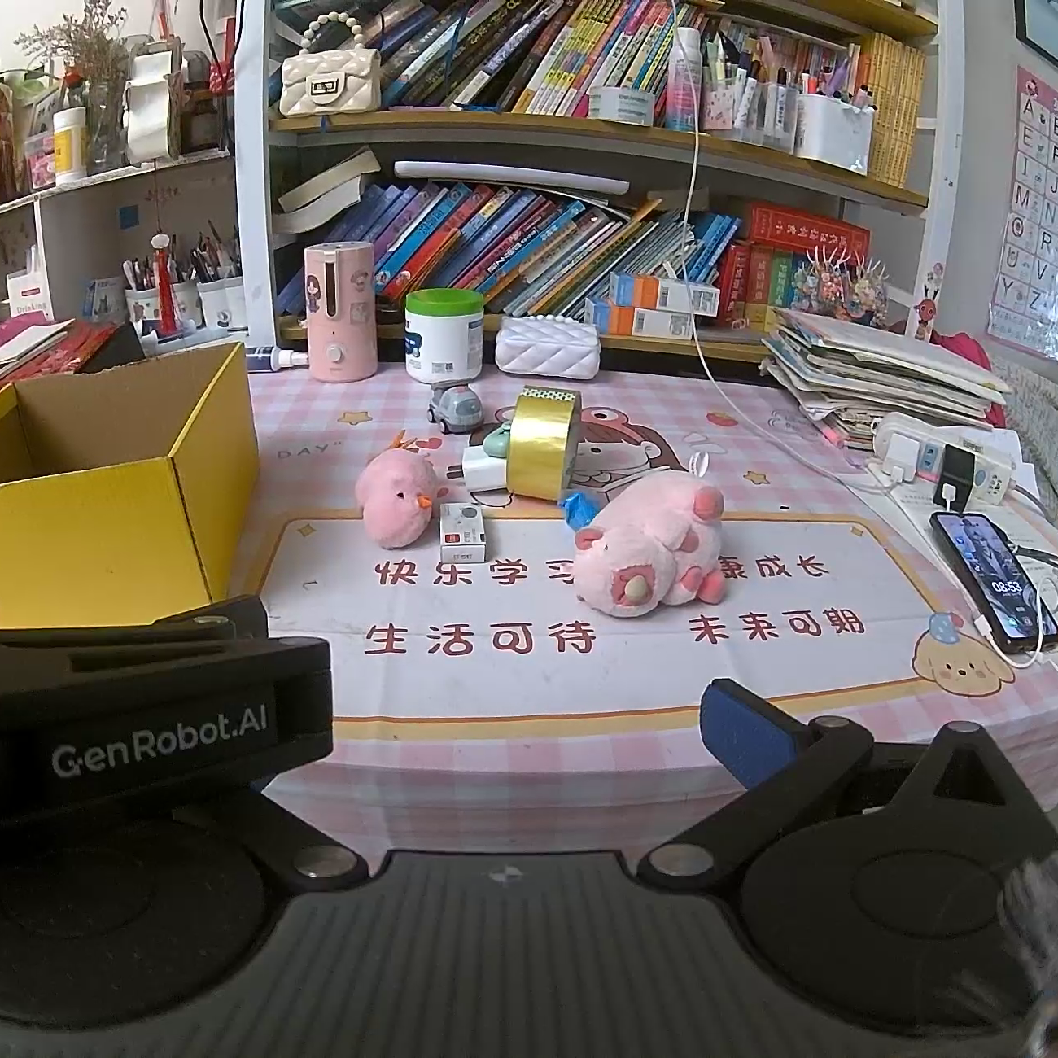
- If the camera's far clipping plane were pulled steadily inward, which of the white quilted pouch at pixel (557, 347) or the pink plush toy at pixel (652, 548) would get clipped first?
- the white quilted pouch
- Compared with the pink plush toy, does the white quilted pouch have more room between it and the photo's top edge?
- no
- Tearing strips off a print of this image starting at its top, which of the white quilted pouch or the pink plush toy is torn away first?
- the white quilted pouch
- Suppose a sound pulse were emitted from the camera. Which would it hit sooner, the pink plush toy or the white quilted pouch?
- the pink plush toy
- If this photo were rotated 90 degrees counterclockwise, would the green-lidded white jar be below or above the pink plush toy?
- below
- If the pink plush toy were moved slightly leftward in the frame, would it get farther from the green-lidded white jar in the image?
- no
